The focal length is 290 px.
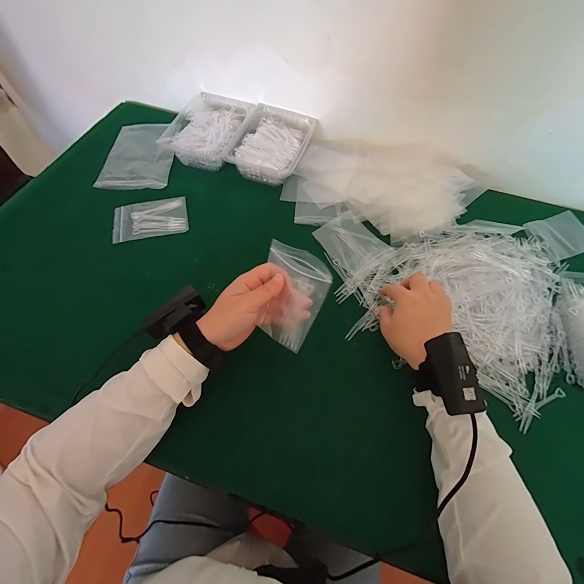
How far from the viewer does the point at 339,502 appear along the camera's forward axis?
416 millimetres

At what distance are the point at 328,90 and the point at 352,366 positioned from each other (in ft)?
1.66

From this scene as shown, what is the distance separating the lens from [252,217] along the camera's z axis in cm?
50.0

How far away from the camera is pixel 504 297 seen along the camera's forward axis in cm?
40.0

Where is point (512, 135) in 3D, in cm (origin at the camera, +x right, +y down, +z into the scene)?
(38.4, -27.3, 50.2)

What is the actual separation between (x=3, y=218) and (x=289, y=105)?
0.54 m

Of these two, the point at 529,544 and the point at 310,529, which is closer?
the point at 529,544

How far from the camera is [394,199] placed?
486 millimetres

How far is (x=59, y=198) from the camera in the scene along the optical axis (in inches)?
19.73

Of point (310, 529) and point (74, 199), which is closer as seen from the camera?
point (310, 529)

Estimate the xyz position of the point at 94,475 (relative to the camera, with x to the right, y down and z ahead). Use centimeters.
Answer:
(-19.5, 18.1, 28.4)

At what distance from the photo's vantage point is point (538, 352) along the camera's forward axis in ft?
1.25

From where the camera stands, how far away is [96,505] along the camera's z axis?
0.949ft

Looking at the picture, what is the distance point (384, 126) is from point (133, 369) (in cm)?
60.9

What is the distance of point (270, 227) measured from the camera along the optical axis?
0.49m

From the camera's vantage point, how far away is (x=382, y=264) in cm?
45.2

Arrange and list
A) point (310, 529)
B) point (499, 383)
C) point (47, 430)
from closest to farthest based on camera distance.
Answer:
point (47, 430)
point (499, 383)
point (310, 529)

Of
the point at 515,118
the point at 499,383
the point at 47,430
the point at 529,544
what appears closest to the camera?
the point at 529,544

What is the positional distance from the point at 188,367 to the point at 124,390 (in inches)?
2.58

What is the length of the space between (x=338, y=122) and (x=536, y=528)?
64.8 cm

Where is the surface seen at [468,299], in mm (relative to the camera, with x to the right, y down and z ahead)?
(243, 10, 395)

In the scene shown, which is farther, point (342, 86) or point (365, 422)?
point (342, 86)

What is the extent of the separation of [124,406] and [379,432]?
34.7 cm
